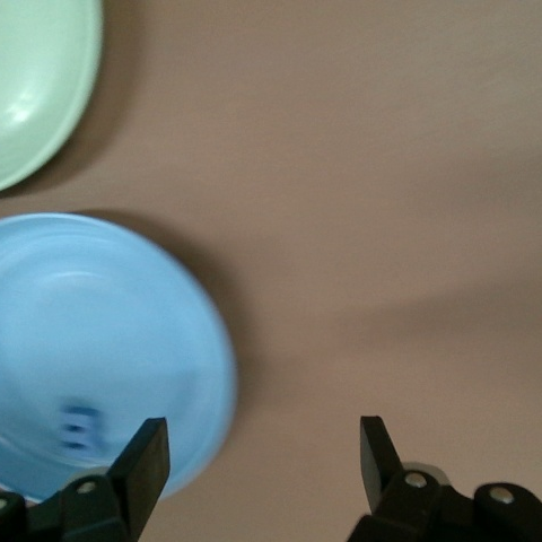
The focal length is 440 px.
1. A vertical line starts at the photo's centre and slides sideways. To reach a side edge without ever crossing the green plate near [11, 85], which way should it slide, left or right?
right
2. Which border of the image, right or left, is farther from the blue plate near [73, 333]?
right
